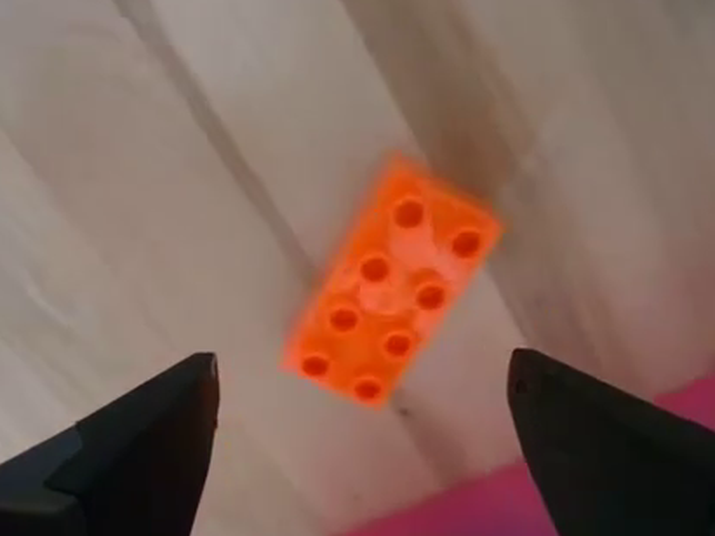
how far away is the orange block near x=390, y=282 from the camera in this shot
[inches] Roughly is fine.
6 inches.

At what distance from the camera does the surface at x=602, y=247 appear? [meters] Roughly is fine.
0.17 meters.

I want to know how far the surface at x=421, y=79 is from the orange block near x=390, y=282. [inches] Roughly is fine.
2 inches.

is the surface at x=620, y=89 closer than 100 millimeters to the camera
No.

